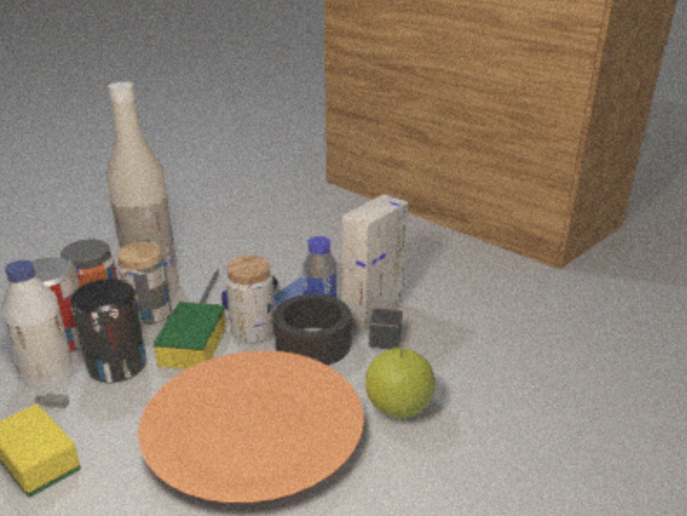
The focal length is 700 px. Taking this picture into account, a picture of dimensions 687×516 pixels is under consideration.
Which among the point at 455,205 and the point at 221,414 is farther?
the point at 455,205

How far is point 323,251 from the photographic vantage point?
0.935 metres

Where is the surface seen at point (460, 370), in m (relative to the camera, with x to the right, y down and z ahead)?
(0.147, 0.142, 0.874)

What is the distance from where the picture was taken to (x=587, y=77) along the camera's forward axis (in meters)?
0.968

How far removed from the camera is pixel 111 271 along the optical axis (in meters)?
0.960

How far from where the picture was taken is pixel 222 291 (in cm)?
104.4

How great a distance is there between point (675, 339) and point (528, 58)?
1.445 feet

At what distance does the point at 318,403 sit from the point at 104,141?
106.0 centimetres

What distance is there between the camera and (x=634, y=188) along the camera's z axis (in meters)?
1.387

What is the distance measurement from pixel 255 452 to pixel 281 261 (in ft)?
1.421

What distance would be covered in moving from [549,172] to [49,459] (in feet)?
2.549

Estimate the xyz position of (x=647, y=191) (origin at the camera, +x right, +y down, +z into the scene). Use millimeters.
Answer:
(589, -126, 1372)

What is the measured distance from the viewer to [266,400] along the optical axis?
817 millimetres

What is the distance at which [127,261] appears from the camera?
914 millimetres

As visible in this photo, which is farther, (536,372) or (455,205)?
(455,205)

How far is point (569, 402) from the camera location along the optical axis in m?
0.822
